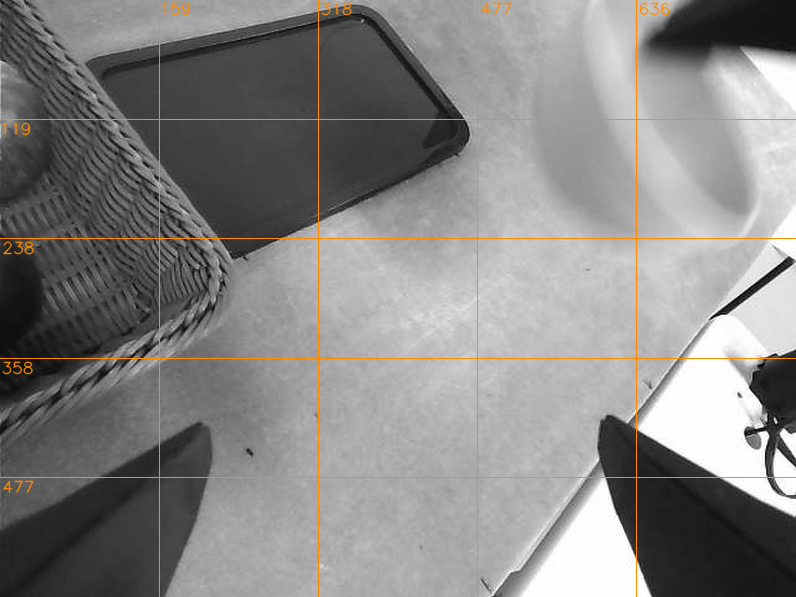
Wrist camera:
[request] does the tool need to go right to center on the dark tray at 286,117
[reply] no
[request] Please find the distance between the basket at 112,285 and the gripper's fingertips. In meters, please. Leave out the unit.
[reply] 0.254
